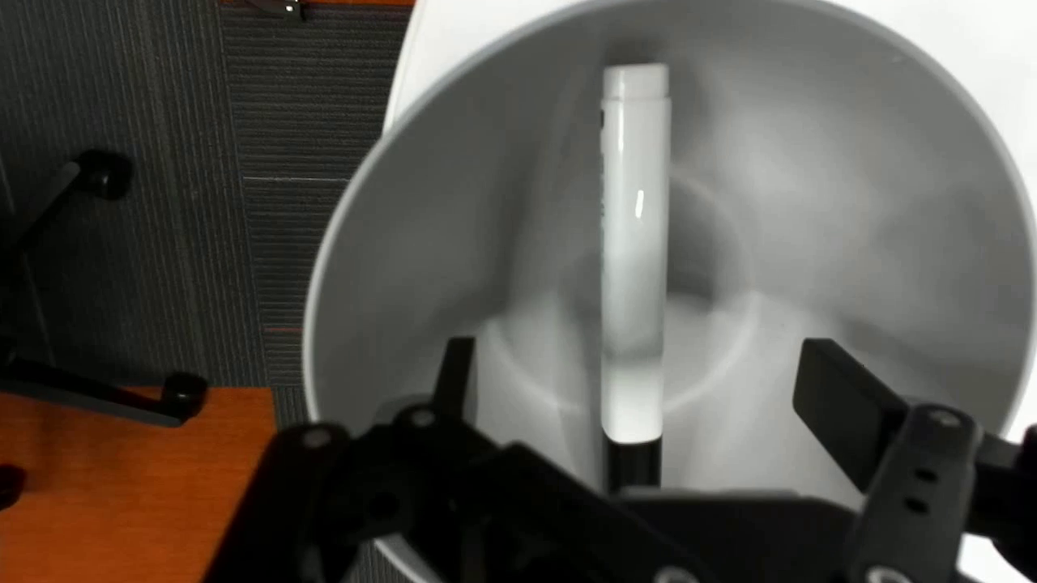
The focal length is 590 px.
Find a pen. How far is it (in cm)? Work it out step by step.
Pixel: (633, 260)
Endpoints: (601, 277), (666, 278)
Span in pixels = sqrt((666 - 601)**2 + (278 - 277)**2) = 65 px
Actual span ~ 1.9 cm
Depth = focal length * actual span / span in pixels = 590 * 1.9 / 65 = 17.2 cm
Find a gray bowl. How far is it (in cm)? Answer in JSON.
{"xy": [859, 162], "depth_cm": 16.0}
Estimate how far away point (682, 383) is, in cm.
21.9
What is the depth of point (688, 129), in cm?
18.2
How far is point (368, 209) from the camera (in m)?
0.13
